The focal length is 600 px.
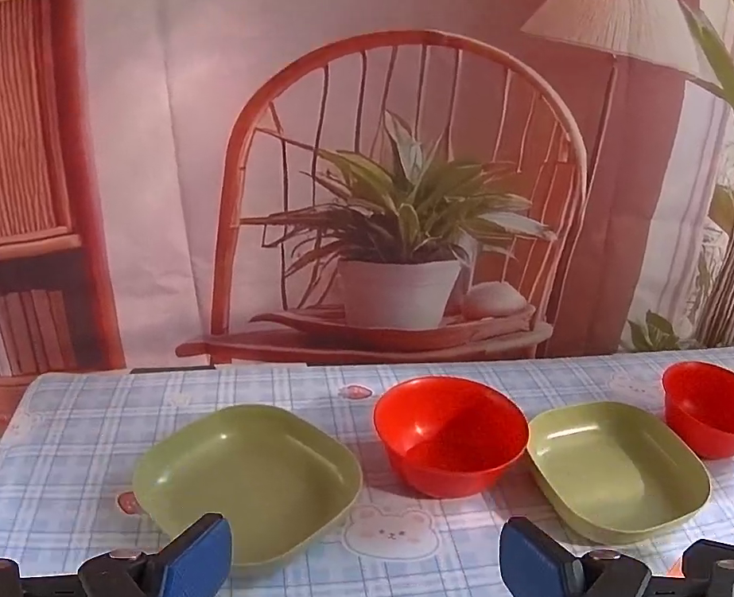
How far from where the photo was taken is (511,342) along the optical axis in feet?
2.511

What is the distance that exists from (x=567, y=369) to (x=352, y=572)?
353 millimetres

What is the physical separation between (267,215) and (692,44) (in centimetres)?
54.6

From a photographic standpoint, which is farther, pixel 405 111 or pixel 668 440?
pixel 405 111

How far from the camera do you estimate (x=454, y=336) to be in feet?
2.410

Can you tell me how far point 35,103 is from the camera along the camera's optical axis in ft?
1.675

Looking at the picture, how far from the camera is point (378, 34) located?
552mm

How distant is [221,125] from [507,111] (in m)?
0.299

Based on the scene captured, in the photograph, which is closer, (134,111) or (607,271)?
(134,111)

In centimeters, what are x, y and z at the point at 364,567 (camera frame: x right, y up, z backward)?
(-0.1, -18.1, -37.5)

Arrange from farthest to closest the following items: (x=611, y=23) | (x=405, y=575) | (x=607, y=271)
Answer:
1. (x=607, y=271)
2. (x=611, y=23)
3. (x=405, y=575)

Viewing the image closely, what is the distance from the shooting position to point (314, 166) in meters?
0.607

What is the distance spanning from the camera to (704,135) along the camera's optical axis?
663 mm

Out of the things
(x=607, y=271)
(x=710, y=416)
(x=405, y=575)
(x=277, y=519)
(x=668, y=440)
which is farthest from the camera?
(x=607, y=271)

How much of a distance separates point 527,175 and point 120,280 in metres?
0.469

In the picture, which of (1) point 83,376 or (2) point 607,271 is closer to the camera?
(1) point 83,376

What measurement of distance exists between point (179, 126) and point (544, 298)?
0.488 metres

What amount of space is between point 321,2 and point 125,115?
0.220 metres

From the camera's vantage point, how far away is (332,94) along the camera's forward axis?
1.885ft

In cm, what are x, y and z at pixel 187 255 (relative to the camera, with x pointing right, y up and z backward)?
(-19.5, 5.0, -63.1)

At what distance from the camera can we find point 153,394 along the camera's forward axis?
539mm

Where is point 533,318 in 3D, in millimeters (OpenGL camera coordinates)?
(217, -22, -759)

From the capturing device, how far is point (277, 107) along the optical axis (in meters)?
0.572
